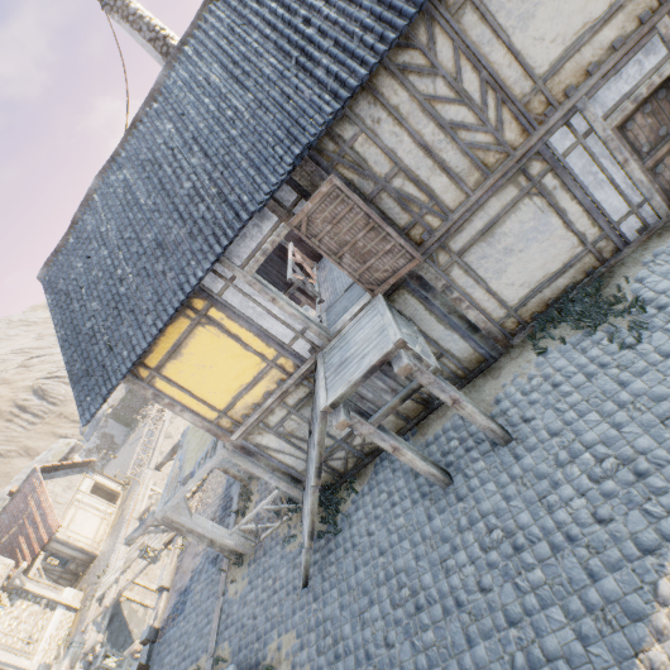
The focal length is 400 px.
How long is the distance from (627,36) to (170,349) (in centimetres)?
941

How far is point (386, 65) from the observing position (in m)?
6.10

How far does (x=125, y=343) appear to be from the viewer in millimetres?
7715

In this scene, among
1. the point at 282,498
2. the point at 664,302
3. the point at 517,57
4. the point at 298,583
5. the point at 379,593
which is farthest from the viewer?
the point at 282,498

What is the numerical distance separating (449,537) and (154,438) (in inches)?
1120

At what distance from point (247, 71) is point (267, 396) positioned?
6.34 m

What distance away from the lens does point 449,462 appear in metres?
8.31

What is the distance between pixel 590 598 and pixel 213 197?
26.2ft

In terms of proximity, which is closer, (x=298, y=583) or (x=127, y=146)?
(x=127, y=146)

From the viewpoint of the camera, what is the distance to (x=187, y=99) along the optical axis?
7.71 metres

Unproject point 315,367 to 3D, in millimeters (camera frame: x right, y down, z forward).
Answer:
(-446, 658, 8470)

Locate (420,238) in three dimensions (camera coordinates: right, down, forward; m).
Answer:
(1.54, -1.80, 7.52)

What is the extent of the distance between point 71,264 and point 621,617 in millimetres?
11830

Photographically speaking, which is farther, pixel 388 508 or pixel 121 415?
pixel 121 415

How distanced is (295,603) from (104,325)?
7.44m

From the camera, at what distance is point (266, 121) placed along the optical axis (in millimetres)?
6430

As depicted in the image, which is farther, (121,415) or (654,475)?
(121,415)

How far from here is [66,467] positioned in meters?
26.6

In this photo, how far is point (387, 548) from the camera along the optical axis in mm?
8230

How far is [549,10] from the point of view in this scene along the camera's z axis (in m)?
6.00

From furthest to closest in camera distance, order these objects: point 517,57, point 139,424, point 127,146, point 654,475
1. point 139,424
2. point 127,146
3. point 517,57
4. point 654,475

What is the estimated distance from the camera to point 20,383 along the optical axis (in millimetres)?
70405

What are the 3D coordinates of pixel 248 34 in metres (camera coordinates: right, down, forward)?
(-1.59, -5.44, 7.00)
